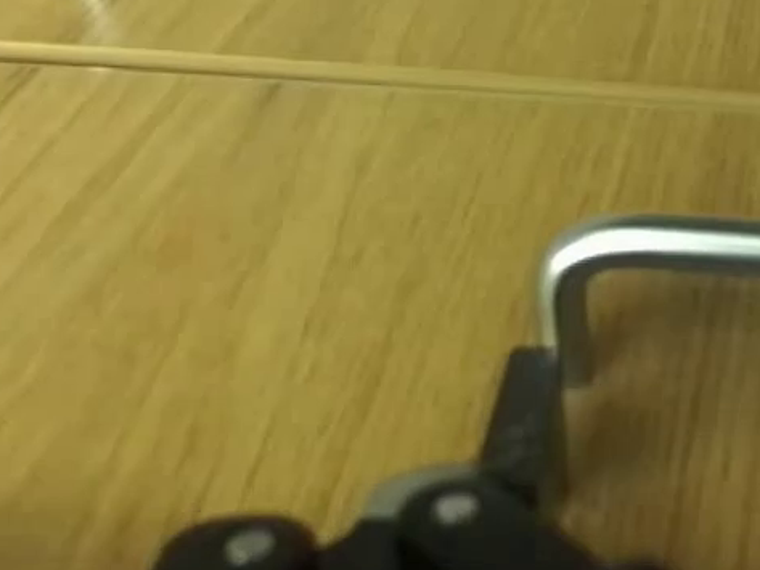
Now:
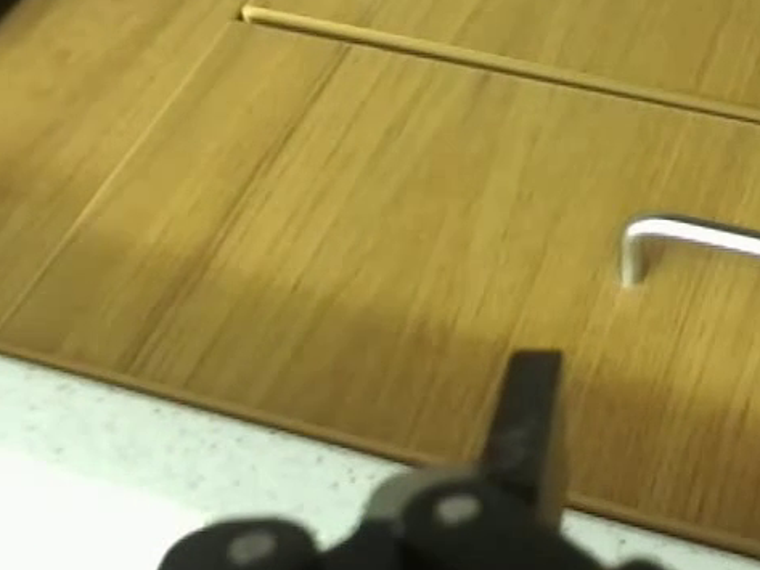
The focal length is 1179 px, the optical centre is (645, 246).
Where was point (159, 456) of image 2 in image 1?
out of view
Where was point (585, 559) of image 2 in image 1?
on the gripper
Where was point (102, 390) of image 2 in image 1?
out of view
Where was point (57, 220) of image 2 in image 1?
out of view
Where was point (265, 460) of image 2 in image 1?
out of view
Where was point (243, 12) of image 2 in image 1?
out of view
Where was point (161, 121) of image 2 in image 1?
out of view
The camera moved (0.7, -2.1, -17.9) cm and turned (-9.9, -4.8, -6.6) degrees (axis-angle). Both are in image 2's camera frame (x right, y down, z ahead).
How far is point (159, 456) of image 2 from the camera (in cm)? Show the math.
Same point in image 1: out of view, so can't triangulate
Depth ≈ 30.4 cm
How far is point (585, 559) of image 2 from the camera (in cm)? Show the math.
Same point in image 1: it moves with the camera, so can't triangulate
Depth ≈ 10.6 cm
